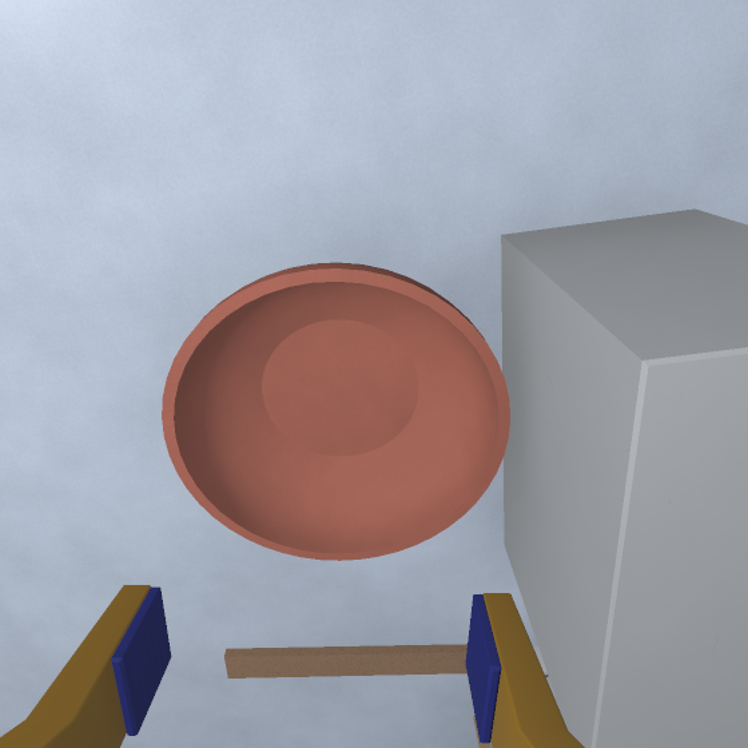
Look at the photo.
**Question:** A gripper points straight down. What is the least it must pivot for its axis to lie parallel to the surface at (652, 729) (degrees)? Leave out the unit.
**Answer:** 90

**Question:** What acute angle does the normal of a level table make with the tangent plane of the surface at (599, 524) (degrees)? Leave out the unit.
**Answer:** 0

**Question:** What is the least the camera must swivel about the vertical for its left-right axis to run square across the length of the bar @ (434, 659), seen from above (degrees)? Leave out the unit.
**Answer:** 85

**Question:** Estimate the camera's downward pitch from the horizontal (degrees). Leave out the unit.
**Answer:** 62

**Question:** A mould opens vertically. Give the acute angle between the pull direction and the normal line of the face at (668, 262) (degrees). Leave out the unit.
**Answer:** 90

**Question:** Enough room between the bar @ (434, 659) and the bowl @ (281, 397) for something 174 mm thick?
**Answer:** No

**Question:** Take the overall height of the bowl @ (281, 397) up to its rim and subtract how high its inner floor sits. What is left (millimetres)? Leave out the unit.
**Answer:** 30

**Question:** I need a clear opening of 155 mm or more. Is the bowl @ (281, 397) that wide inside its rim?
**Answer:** No

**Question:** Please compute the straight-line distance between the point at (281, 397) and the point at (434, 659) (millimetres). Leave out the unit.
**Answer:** 176

